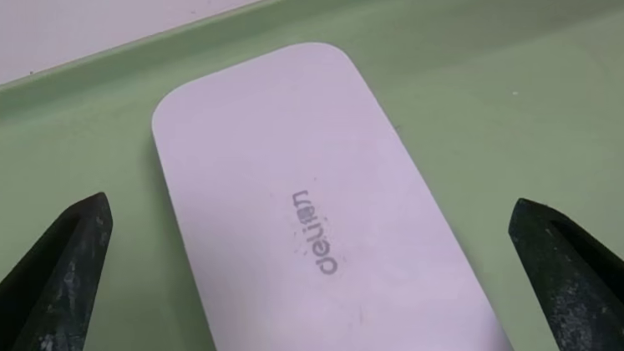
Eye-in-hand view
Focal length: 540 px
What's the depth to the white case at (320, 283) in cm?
By my estimate, the white case at (320, 283) is 12.0 cm from the camera.
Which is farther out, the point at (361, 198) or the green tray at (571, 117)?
Between the point at (361, 198) and the green tray at (571, 117), the greater distance from the camera belongs to the green tray at (571, 117).
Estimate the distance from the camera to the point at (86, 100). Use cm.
The distance between the lens and the point at (86, 100) is 19.1 cm.
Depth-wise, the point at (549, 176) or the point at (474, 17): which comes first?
Out of the point at (549, 176) and the point at (474, 17), closest to the camera is the point at (549, 176).
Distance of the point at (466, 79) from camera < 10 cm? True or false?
false
